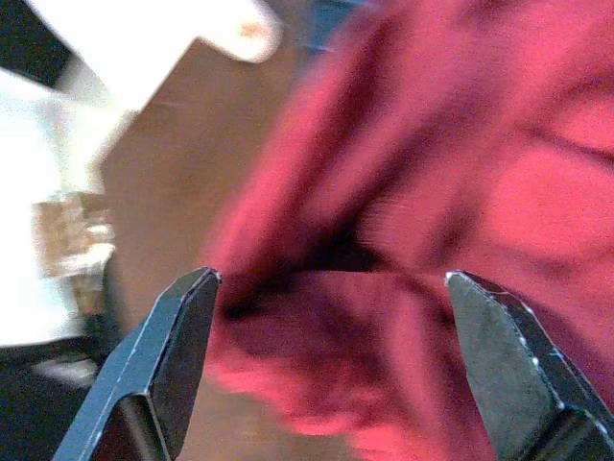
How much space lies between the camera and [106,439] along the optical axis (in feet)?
0.202

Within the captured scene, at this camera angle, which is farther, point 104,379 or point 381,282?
point 381,282

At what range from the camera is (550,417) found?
0.068 metres

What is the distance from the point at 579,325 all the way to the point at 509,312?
3.4 centimetres

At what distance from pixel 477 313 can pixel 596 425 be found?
34 millimetres

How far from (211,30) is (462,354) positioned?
0.391 m

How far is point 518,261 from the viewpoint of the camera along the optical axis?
0.364 feet

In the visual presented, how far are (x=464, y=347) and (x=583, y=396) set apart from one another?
1.36 inches

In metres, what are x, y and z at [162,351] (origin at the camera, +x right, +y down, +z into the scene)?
(-0.027, 0.023, 0.073)

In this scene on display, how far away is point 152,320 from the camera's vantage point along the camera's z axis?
7.9 cm

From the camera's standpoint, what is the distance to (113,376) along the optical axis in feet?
0.223

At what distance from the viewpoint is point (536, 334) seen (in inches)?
3.03

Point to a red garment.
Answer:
(460,143)

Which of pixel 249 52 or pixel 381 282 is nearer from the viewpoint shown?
pixel 381 282

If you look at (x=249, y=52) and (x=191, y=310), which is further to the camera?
(x=249, y=52)

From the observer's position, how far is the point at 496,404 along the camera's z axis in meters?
0.085

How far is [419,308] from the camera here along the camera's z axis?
0.121 meters

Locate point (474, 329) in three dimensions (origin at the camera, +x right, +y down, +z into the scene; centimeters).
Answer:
(4.1, 2.5, 9.5)
